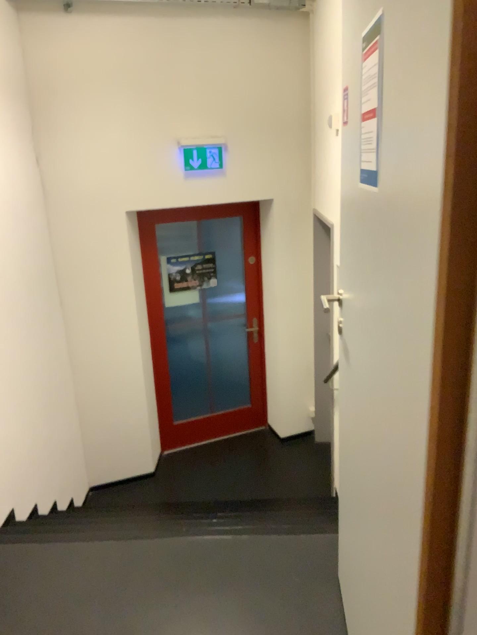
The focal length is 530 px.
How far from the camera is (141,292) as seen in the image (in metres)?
3.92

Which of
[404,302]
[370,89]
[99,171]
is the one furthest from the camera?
[99,171]

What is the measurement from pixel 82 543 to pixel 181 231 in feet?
8.68

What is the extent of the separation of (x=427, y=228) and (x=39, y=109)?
3.25 meters

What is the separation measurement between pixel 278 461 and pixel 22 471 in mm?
2167

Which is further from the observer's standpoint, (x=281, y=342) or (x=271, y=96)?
(x=281, y=342)

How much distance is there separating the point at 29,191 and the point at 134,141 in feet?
2.67

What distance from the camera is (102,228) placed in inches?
144

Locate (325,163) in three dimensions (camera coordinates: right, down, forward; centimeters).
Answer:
(55, -92, 334)

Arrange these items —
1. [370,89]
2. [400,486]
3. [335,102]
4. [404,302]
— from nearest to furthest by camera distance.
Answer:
[404,302] → [400,486] → [370,89] → [335,102]

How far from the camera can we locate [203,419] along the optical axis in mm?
4715

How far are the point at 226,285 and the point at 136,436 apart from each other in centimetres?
143

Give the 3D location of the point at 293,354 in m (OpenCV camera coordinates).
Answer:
(0.46, 0.37, 4.41)

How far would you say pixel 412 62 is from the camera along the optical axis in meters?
0.72

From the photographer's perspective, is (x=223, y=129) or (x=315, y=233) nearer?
(x=223, y=129)

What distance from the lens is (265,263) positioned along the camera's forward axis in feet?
13.9

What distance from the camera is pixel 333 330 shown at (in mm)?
3029

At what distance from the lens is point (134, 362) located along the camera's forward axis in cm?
399

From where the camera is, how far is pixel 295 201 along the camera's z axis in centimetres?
413

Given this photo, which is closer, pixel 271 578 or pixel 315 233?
pixel 271 578

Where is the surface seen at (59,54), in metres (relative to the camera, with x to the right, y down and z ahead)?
(-1.10, -1.59, 3.30)

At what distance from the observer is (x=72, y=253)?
3609 millimetres

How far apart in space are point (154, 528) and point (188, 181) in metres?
2.38
